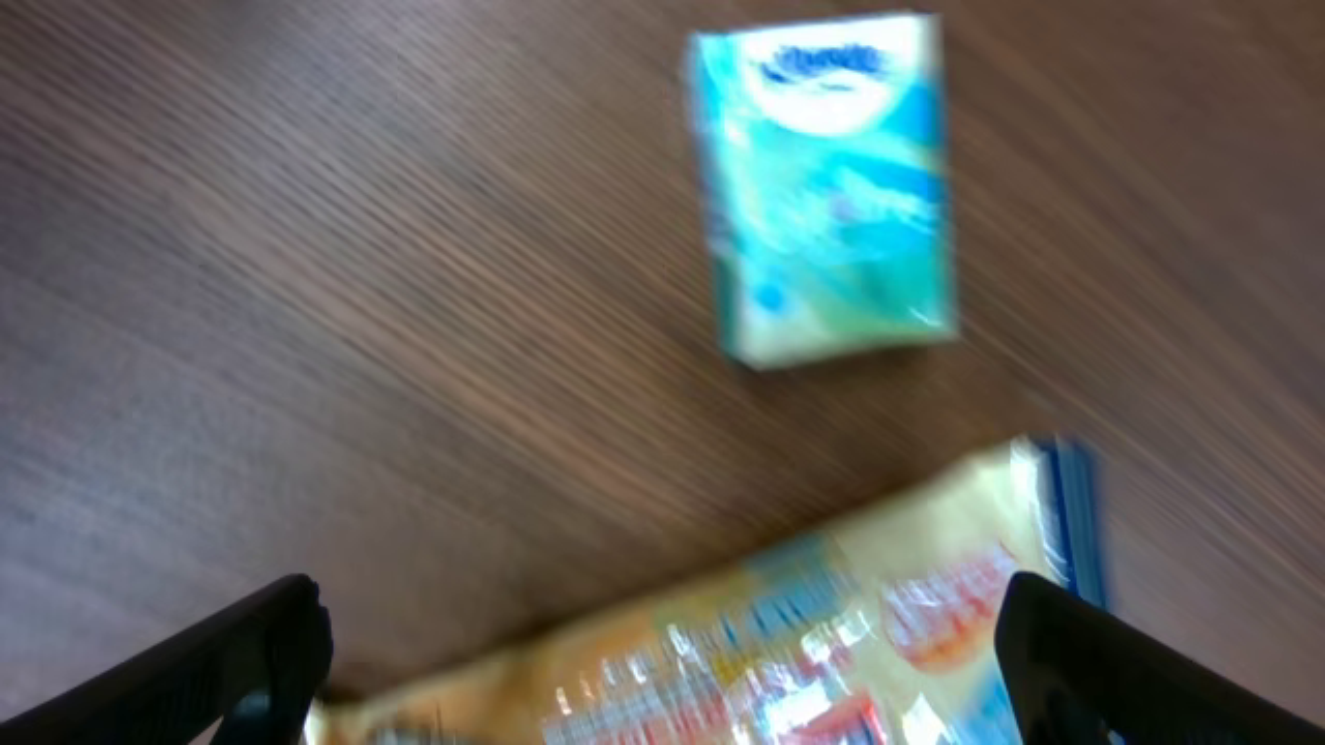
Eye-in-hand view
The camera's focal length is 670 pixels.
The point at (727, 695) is 0.029 m above the table.
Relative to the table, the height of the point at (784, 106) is 0.026 m.
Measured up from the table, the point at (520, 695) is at 0.019 m.
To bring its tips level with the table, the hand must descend 0.089 m.
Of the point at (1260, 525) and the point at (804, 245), the point at (804, 245) is higher.
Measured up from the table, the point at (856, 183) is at 0.028 m.
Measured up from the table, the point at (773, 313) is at 0.028 m.
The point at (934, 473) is 0.000 m above the table.
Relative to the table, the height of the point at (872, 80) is 0.026 m.
